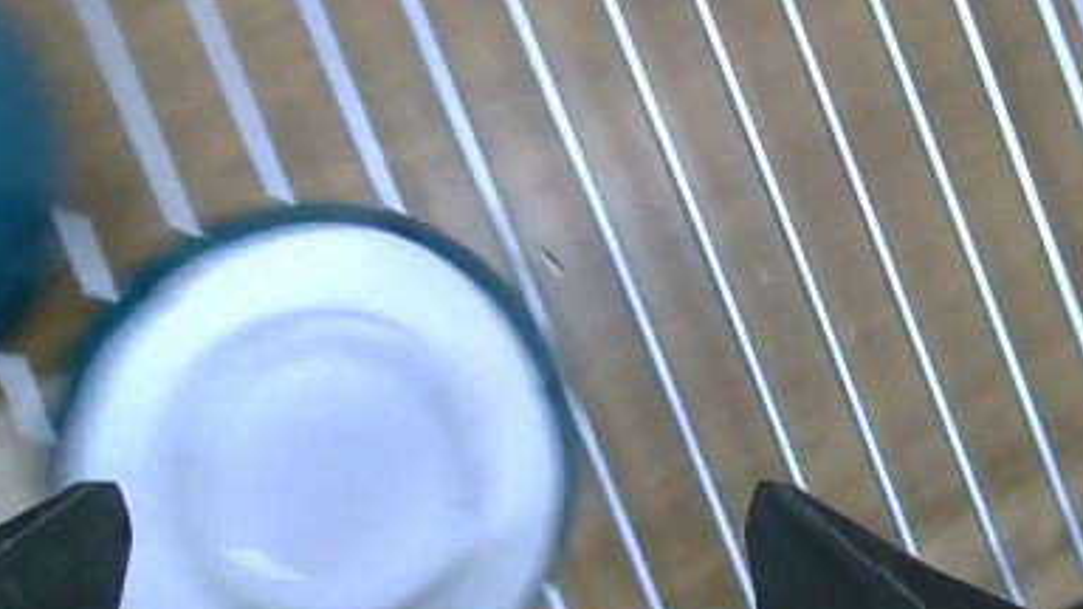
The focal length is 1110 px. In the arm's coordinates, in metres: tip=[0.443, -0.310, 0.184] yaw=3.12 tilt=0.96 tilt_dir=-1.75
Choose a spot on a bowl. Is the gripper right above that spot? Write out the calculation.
Bowl: at (320, 458)
Spot straight below the gripper: (381, 492)
Gap right in the image ≈ -0.011 m
Gap up in the image ≈ 0.006 m
Image right, in the arm's axes = (cos(yaw), sin(yaw)) = (cos(3.12), sin(3.12)) = (-1.000, 0.022)
Image up, in the arm's axes = (-sin(yaw), cos(yaw)) = (-0.022, -1.000)
Move = gap right · image right + gap up · image up = -0.011 · (-1.000, 0.022) + 0.006 · (-0.022, -1.000) = (0.011, -0.006) m
Target = tip + move = (0.443, -0.310) + (0.011, -0.006) = (0.454, -0.316) m
Distance to move = √(0.011² + (-0.006)²) = 0.013 m
Lined up (within 0.02 m)? 0.013 < 0.02, so yes
